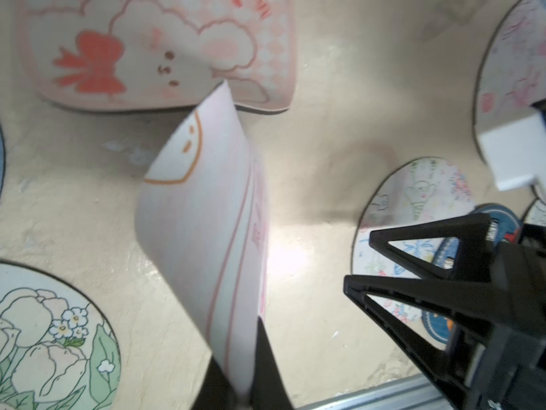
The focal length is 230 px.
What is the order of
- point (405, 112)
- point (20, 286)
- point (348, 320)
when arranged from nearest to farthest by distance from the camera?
1. point (20, 286)
2. point (405, 112)
3. point (348, 320)

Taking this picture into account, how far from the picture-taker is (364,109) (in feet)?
0.69

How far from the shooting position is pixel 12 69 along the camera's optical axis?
0.393ft

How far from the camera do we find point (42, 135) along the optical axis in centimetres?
13.1

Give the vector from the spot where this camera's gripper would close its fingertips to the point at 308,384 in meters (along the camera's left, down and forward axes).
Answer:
(-0.046, 0.136, 0.164)

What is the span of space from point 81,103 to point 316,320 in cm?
26.2

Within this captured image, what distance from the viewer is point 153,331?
0.18 meters

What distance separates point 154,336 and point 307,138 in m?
0.20

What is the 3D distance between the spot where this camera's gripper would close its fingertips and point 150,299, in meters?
0.12

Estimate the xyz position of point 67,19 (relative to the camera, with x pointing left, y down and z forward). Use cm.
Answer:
(12.3, -10.4, 12.4)

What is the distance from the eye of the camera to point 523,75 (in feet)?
0.89

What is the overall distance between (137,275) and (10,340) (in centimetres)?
9.3

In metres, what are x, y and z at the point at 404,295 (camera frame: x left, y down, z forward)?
(-0.081, 0.053, 0.152)

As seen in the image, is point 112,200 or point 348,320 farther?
point 348,320

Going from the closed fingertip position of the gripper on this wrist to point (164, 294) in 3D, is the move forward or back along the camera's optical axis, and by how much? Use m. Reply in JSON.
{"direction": "forward", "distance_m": 0.085}

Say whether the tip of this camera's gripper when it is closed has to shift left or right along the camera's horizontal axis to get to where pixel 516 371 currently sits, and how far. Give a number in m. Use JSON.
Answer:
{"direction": "right", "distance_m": 0.118}

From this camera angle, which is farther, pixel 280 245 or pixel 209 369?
pixel 280 245

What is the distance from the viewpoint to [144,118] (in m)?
0.15

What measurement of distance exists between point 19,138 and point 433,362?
0.29 meters

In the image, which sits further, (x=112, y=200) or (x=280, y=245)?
(x=280, y=245)

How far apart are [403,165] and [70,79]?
11.06 inches

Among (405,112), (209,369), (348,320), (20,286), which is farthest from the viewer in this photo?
(348,320)

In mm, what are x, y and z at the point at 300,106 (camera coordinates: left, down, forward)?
(-22, -76, 188)

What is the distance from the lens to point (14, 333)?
0.486 ft

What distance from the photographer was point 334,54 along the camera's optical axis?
0.19 meters

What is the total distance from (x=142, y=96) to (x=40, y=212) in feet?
0.33

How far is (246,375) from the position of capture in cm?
6.7
